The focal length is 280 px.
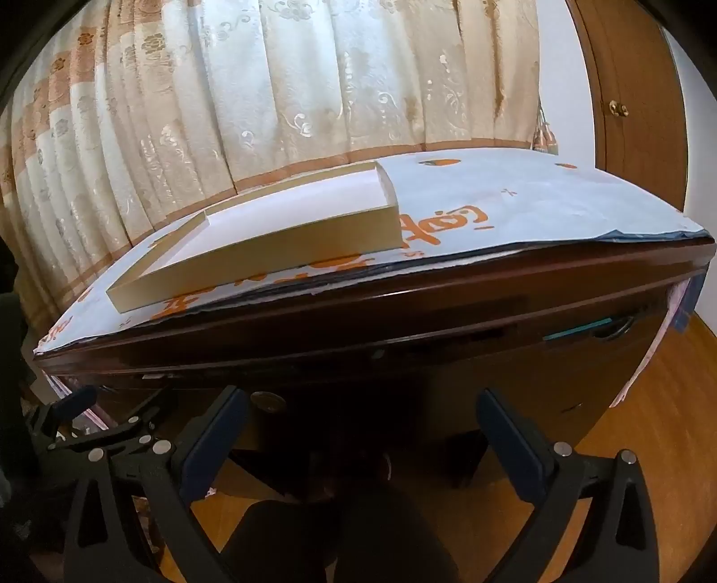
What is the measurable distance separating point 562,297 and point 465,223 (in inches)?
3.33

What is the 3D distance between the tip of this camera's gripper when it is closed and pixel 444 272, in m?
0.075

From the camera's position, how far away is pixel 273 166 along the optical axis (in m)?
0.590

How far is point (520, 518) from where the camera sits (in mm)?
481

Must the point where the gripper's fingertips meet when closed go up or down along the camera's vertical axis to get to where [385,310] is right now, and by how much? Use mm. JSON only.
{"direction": "up", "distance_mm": 36}

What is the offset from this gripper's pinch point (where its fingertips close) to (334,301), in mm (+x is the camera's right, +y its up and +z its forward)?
(-16, 41, 21)

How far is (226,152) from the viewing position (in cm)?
55.2

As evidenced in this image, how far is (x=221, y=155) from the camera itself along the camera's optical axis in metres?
0.557

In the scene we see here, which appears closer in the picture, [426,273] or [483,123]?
[426,273]

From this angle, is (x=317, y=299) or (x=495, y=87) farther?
(x=495, y=87)

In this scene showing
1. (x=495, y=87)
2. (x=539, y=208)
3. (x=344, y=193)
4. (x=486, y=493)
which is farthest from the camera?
(x=486, y=493)

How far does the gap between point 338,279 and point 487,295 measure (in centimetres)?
8.6

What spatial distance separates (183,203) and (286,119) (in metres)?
0.369

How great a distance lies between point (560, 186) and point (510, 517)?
74.5cm

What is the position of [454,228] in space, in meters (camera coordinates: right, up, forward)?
(0.062, 0.055, 0.175)

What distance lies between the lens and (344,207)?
28.1 cm

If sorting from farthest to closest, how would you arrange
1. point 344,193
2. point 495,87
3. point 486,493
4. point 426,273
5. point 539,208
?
point 486,493 → point 495,87 → point 344,193 → point 539,208 → point 426,273

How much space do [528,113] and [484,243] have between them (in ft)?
2.161

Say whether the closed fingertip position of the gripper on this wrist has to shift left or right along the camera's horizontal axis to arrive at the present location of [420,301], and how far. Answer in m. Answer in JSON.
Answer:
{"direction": "right", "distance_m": 0.031}

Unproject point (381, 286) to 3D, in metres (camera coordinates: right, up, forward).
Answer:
(0.010, 0.012, 0.150)

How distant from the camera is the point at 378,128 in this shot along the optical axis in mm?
543

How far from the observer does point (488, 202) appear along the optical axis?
0.209m

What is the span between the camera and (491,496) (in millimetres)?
563

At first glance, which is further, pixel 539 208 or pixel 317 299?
pixel 539 208

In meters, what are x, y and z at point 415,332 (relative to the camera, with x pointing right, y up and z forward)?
(0.032, -0.014, 0.163)

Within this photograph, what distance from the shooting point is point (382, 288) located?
0.149 metres

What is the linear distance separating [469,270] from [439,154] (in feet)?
1.559
